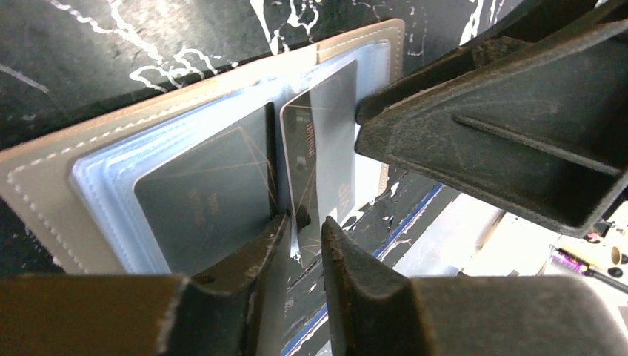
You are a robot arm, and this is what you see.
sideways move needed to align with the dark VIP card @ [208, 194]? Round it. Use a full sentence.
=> I need to move sideways to line up with the dark VIP card @ [208, 194], and the move is 3 cm left.
